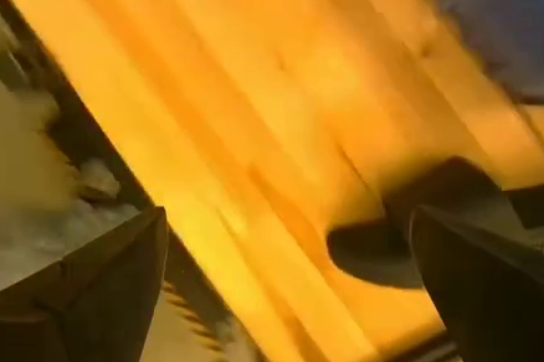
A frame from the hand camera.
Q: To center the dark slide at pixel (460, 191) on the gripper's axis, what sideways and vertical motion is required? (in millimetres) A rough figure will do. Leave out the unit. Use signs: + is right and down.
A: (122, 64)
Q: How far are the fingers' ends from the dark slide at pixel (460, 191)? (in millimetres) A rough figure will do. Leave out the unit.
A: 205
